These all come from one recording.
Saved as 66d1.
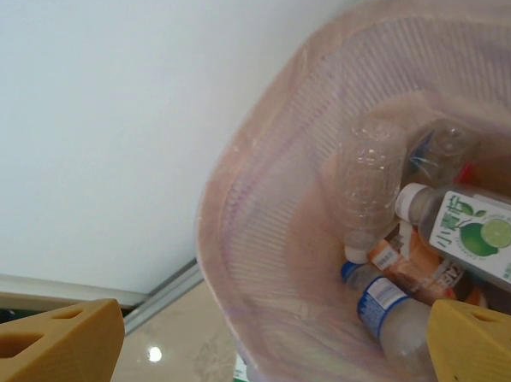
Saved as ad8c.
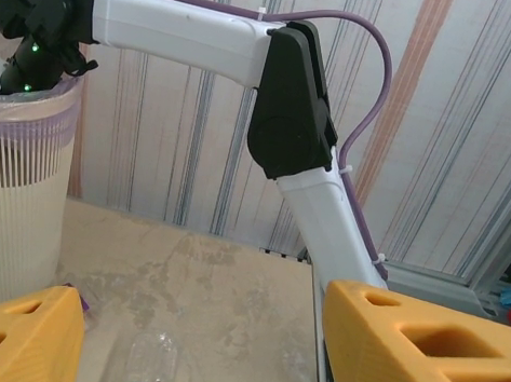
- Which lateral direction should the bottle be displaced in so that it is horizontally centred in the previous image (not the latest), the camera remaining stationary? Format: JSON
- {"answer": "left"}
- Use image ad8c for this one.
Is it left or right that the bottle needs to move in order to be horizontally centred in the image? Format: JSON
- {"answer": "right"}
